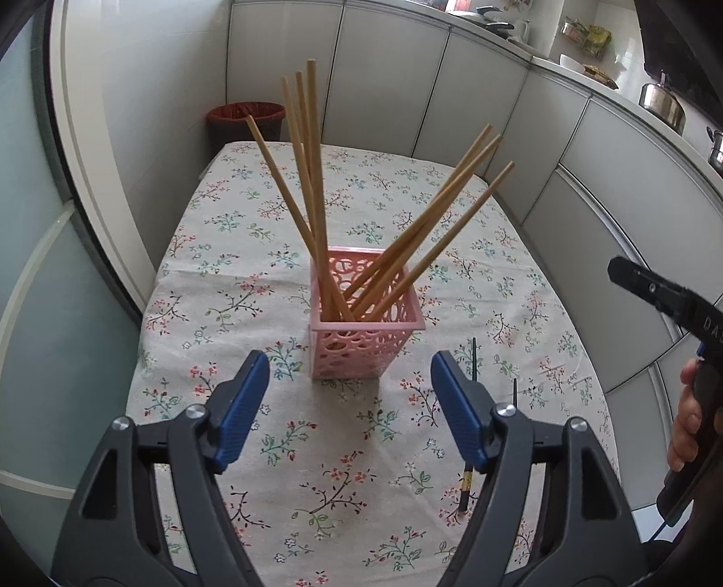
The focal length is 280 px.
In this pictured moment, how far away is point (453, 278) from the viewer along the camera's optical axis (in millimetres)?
361

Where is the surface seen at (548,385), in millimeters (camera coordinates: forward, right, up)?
(269, 253, -129)

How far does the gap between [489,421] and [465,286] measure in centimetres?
31.0

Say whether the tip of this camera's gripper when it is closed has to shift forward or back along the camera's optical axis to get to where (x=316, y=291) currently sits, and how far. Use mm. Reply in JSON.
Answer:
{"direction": "forward", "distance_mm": 55}

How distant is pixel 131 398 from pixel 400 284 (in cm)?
26.2

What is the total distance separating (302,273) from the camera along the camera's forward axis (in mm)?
316

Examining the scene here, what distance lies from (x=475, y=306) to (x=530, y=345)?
0.098m

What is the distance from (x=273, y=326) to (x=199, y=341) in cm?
7.7

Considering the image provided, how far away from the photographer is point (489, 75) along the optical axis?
2.558 ft

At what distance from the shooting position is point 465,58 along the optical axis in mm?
735

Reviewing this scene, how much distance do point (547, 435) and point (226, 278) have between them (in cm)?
30.8

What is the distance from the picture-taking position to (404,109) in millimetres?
929

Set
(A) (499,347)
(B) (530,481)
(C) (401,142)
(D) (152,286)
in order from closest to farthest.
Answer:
(B) (530,481) < (A) (499,347) < (D) (152,286) < (C) (401,142)

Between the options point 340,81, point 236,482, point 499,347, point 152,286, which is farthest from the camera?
point 340,81

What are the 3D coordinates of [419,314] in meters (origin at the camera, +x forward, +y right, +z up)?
(0.187, 0.049, -0.021)

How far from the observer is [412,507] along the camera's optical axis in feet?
0.576

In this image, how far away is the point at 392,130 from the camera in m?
1.002

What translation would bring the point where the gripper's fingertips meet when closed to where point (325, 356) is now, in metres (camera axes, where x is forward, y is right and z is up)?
(0.078, -0.018, -0.021)

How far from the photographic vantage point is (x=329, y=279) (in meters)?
0.197

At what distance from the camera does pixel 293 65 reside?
0.755m

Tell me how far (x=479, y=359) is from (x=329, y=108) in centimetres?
100.7

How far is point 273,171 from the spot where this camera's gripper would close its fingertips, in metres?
0.120

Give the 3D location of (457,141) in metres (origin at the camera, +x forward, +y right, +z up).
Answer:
(1.045, 0.476, 0.631)

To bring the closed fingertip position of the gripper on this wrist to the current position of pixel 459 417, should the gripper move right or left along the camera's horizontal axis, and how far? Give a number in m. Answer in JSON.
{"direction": "right", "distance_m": 0.038}

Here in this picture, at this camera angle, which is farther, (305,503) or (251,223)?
(251,223)

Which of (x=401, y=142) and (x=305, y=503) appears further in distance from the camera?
(x=401, y=142)

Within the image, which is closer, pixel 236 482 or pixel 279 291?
pixel 236 482
